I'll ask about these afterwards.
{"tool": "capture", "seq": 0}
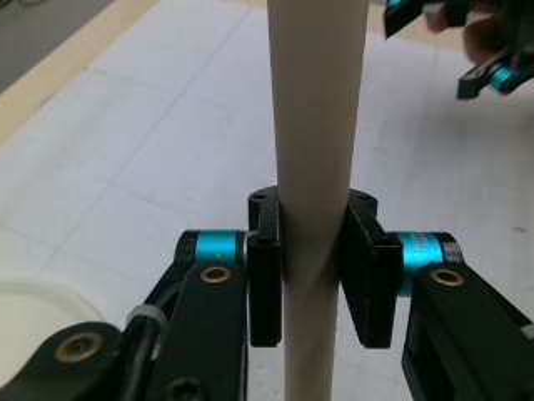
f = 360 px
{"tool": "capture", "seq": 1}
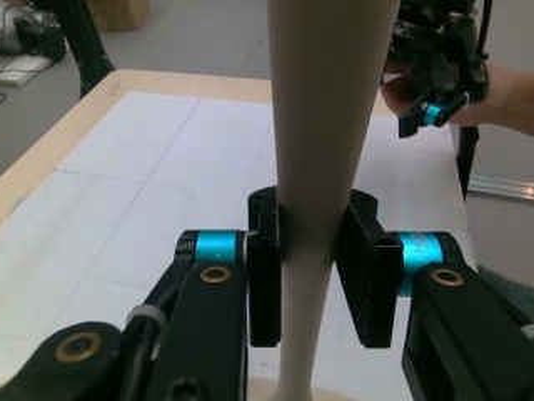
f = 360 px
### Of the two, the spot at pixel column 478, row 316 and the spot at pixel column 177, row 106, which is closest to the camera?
spot at pixel column 478, row 316

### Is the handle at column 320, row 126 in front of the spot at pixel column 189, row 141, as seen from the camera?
Yes

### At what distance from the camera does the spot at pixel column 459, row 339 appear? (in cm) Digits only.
5.2

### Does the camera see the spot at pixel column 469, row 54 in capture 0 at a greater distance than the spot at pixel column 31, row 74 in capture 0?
No

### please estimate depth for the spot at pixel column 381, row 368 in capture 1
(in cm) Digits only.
28.9

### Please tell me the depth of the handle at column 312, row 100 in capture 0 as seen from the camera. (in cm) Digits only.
7.1

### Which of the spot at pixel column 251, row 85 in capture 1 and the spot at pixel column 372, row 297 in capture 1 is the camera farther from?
spot at pixel column 251, row 85 in capture 1

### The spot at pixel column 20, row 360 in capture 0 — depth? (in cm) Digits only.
24.3

